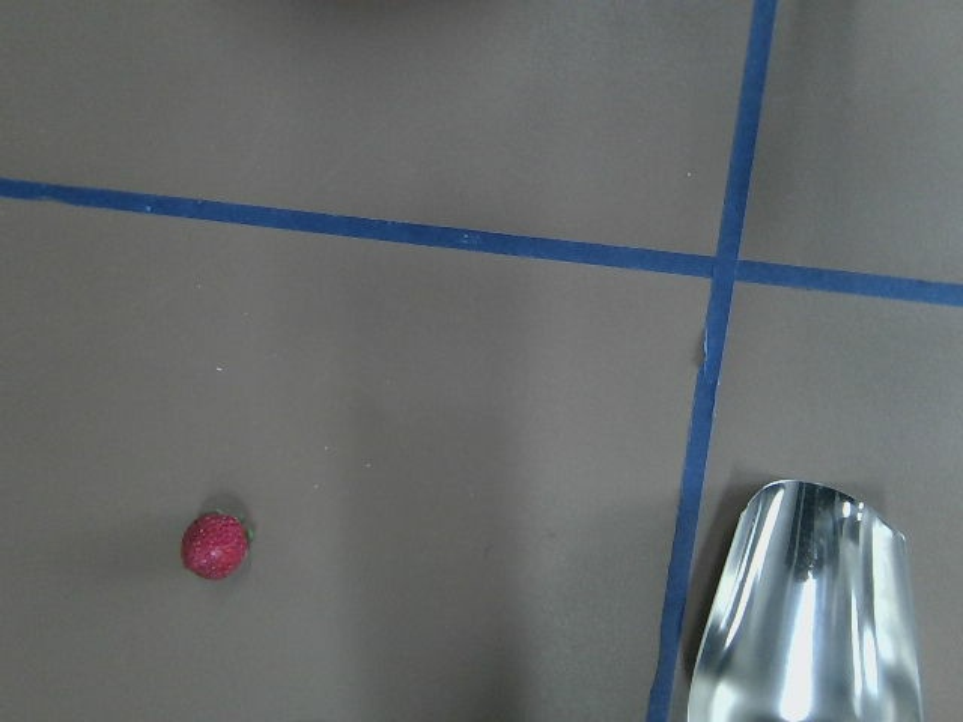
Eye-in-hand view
Operator: will need to grip the strawberry, how wide is it
In centimetres, please. Format: JSON
Robot: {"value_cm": 3.0}
Operator: Please report the distance between the lens and the strawberry. In centimetres, please. Format: JSON
Robot: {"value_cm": 33.8}
